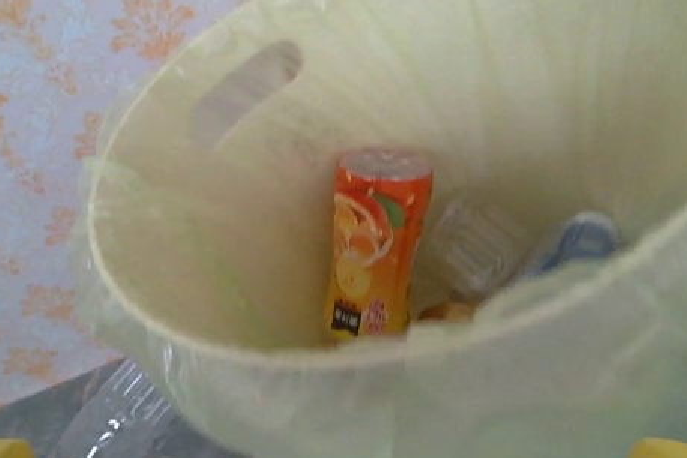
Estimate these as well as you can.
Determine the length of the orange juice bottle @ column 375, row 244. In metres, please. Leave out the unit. 0.124
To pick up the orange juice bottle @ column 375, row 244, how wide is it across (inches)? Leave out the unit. 2.1
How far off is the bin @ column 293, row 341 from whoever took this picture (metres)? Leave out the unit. 0.390
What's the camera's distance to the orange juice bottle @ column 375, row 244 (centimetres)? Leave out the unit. 37.6
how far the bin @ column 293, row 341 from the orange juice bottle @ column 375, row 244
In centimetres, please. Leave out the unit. 8.5
